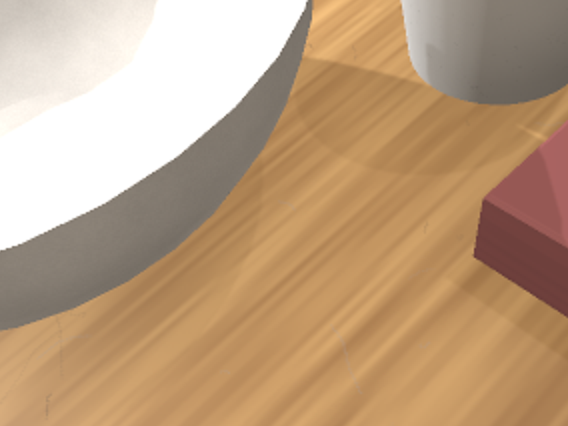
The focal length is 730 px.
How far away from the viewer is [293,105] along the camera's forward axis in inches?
10.09

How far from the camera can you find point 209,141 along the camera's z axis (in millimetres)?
148

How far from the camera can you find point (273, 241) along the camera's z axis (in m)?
0.219

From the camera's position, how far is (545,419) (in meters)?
0.176

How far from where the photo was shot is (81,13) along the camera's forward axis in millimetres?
275

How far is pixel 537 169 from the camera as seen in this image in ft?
0.624

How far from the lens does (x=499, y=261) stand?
199 mm
